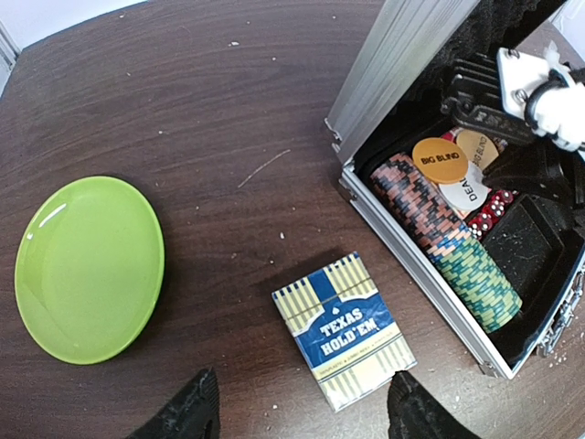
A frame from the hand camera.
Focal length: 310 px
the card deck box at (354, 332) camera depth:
19.1 centimeters
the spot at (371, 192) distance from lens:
22.3 centimeters
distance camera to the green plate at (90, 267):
20.8 centimeters
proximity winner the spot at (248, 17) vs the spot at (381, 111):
the spot at (381, 111)
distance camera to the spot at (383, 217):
21.0 centimeters
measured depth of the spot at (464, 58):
11.2 centimeters
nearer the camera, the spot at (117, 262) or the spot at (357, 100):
the spot at (357, 100)
